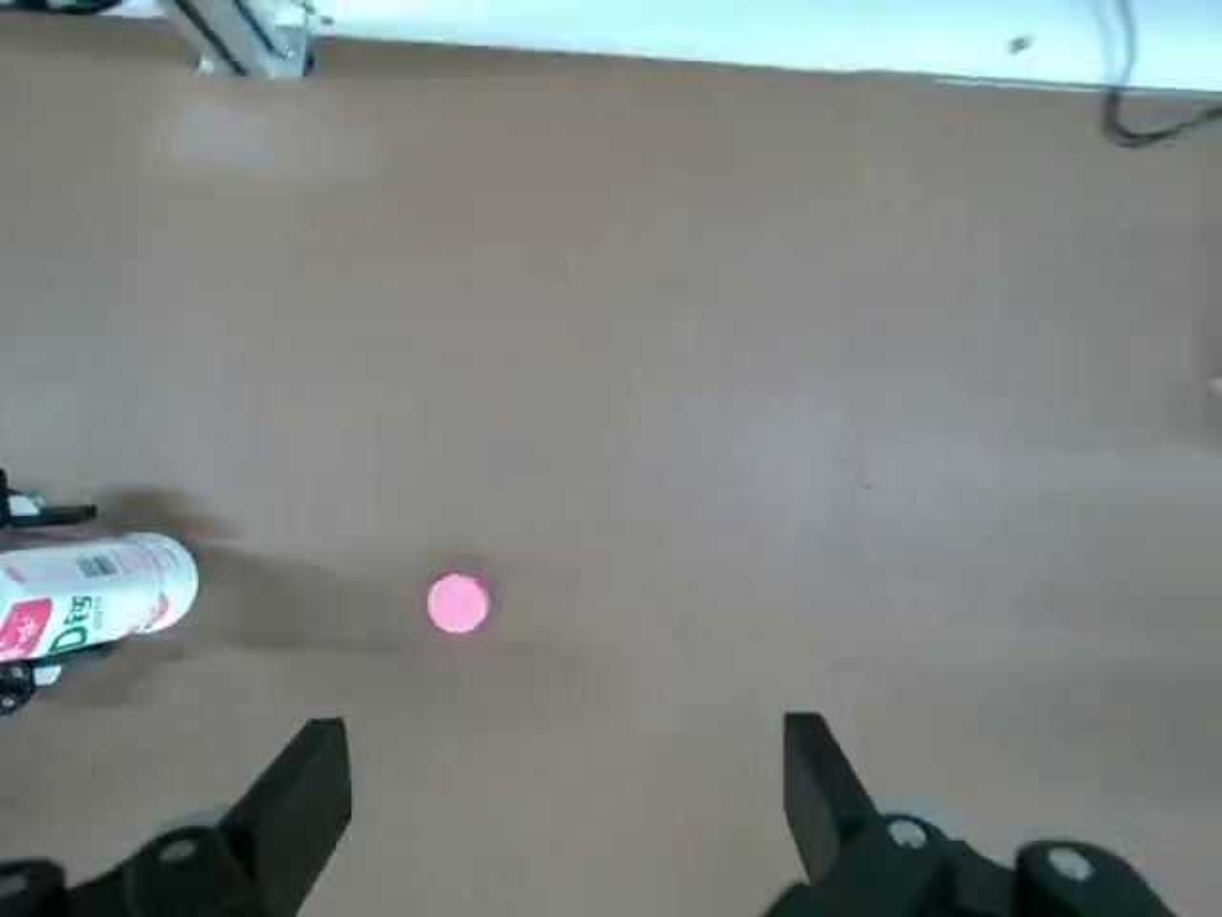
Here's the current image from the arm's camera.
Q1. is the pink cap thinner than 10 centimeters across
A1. Yep.

